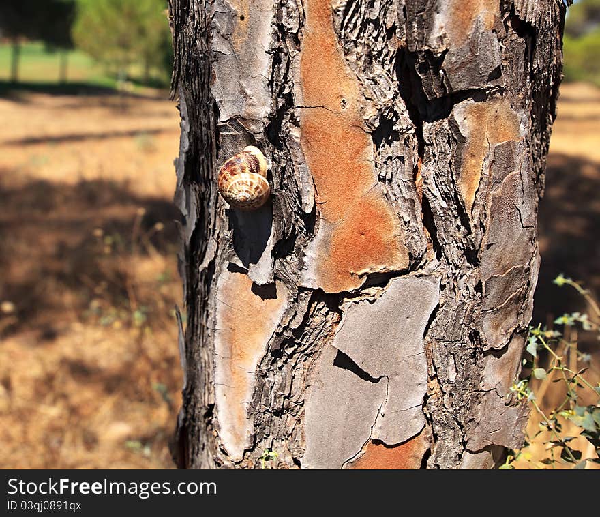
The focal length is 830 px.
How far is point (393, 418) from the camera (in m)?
0.48
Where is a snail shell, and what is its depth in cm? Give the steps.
Pixel: (245, 179)
Edges: (241, 209), (249, 145)
Size in pixels = √((249 - 241)² + (209 - 145)²) = 64 px
Real size ≈ 3.3 cm
Depth = focal length · real size / size in pixels = 830 · 3.3 / 64 = 42.8 cm
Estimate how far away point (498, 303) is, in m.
0.46
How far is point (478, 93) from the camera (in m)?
0.42
